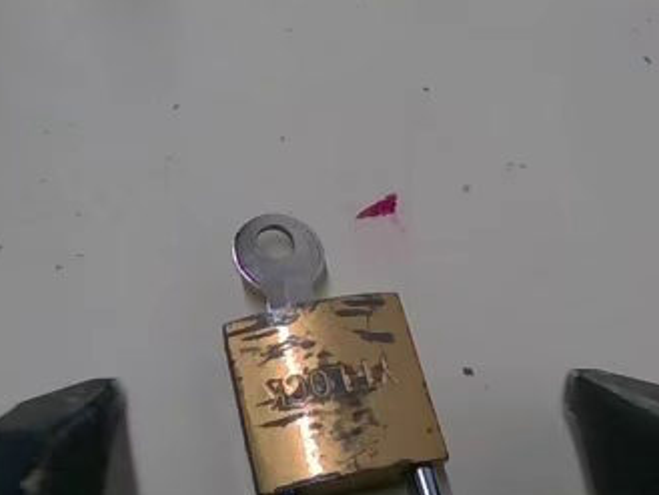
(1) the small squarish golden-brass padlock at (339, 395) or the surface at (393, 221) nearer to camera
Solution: I'd say the small squarish golden-brass padlock at (339, 395).
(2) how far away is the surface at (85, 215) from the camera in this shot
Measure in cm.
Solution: Depth: 11.7 centimeters.
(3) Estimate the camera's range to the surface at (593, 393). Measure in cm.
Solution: Looks like 9.8 centimeters.
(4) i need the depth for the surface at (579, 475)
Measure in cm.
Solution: The depth is 10.2 centimeters.
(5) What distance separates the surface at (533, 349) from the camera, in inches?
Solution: Close to 4.4 inches.
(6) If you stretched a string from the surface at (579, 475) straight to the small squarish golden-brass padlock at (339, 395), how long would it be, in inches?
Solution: approx 1.3 inches
